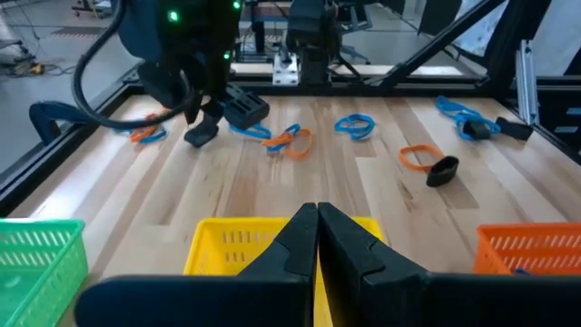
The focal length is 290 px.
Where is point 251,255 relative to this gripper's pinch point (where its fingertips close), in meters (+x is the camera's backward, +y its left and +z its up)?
(-0.158, 0.048, -0.062)

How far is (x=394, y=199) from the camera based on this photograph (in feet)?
1.160

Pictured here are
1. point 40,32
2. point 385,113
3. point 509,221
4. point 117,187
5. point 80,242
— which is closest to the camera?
point 80,242

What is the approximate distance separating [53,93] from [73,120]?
9.717 feet

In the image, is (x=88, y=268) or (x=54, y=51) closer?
(x=88, y=268)

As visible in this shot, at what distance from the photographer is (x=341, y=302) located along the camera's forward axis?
7.4 centimetres

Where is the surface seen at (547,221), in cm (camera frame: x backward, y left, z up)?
(-32.7, -28.7, -6.2)

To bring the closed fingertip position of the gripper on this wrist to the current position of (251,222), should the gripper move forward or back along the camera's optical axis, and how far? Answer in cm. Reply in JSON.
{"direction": "forward", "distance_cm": 13.9}

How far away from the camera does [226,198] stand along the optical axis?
353mm

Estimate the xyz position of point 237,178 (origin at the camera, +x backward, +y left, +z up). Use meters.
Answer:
(-0.383, 0.072, -0.016)

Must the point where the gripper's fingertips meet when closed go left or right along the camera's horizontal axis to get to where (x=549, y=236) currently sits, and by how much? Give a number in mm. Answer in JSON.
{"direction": "right", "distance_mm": 211}

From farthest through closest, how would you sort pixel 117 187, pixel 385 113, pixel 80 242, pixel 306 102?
pixel 306 102 > pixel 385 113 > pixel 117 187 > pixel 80 242

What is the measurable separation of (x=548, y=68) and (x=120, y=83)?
2.768 m

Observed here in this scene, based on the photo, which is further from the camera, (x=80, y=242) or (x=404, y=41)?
(x=404, y=41)

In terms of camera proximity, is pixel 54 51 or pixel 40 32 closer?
pixel 54 51

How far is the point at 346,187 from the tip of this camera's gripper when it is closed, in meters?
0.266

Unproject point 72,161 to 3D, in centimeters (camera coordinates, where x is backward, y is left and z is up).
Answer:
(-40.6, 30.7, 0.7)

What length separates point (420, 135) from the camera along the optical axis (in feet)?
1.531

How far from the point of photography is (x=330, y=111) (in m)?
0.530

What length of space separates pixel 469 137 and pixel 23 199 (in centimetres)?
61.1

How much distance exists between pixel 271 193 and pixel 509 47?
0.514m

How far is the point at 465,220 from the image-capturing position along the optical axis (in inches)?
12.89

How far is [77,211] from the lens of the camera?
332mm

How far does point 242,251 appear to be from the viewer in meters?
0.264

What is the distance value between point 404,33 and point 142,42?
4.065 meters

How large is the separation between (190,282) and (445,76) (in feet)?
2.305

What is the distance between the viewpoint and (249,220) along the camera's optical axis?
24.9 cm
